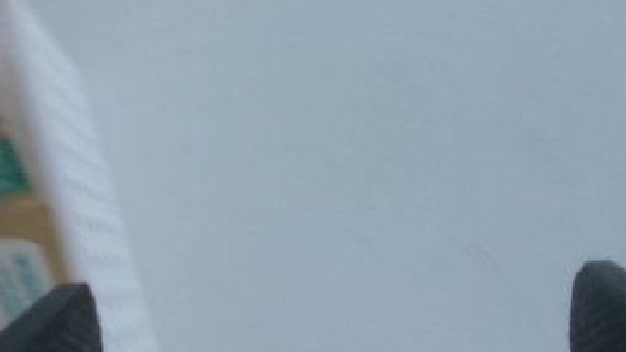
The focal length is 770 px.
* **the dustbin located at (x=62, y=170) depth estimate:** 29.6 centimeters
* **sensor-to-spot at pixel (x=464, y=178) distance:** 38.7 centimeters
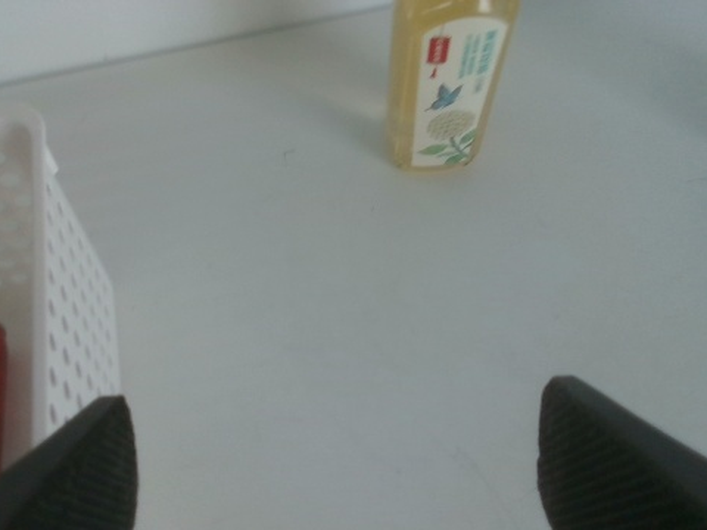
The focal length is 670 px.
* **the spot at pixel (x=208, y=80) depth estimate:** 48.8 centimeters
* **sensor-to-spot at pixel (x=693, y=464) distance:** 8.7 centimeters
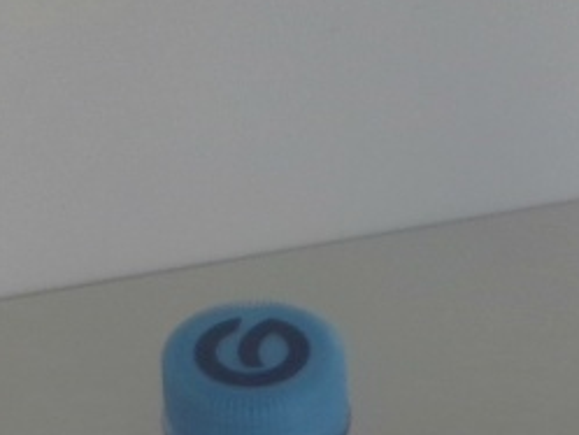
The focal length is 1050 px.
* **the spot at pixel (x=175, y=324) depth estimate:** 46.5 centimeters
* **sensor-to-spot at pixel (x=215, y=294) distance:** 48.6 centimeters
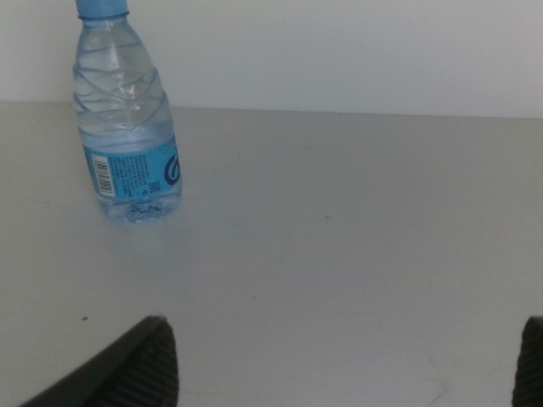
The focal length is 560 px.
* **the spot at pixel (x=277, y=11) depth estimate:** 58.1 centimeters
* **sensor-to-spot at pixel (x=406, y=59) distance:** 58.9 centimeters
